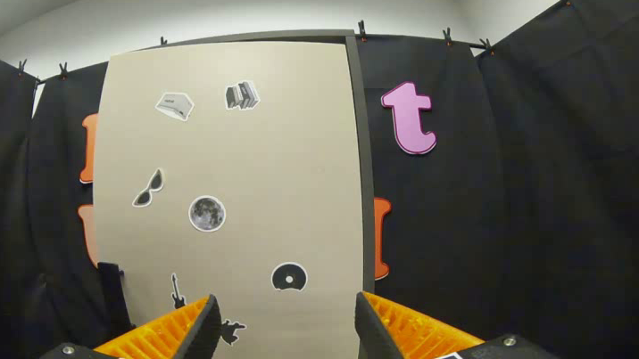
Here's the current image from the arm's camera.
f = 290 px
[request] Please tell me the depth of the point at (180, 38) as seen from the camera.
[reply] 125.3cm.
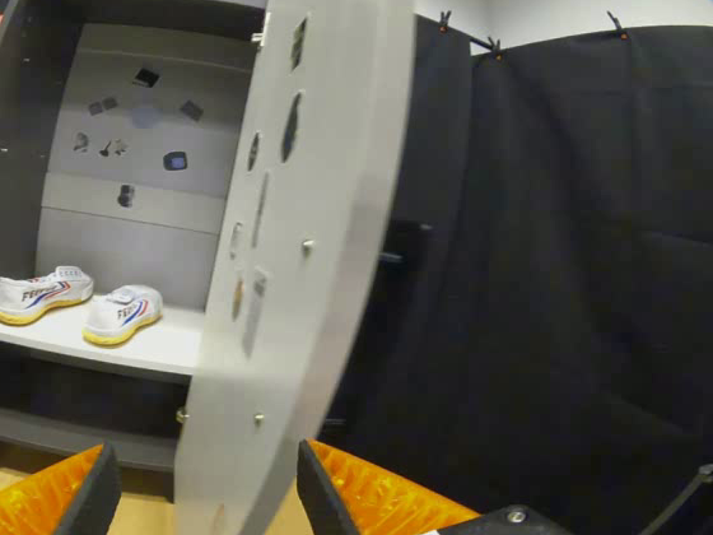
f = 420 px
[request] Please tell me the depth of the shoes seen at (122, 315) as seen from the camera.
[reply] 49.5cm.
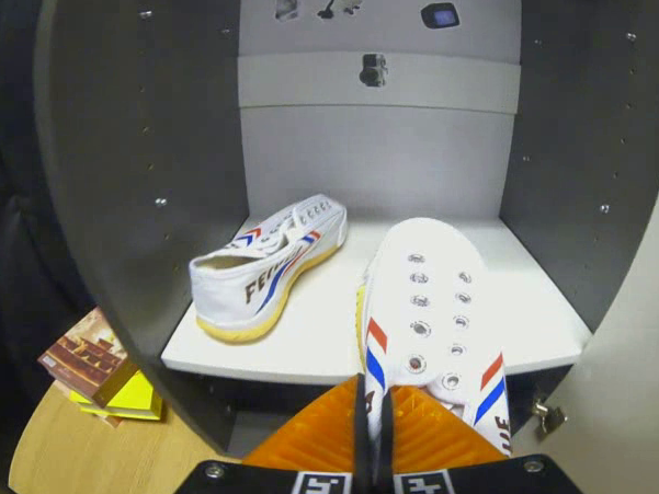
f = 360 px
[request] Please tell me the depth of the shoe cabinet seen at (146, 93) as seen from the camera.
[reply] 20.6cm.
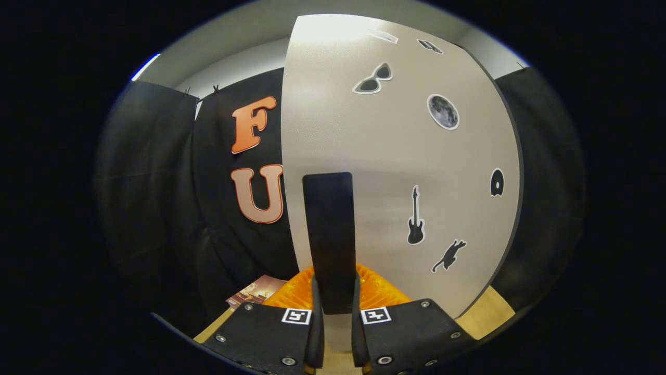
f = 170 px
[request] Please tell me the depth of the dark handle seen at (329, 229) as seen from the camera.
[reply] 12.2cm.
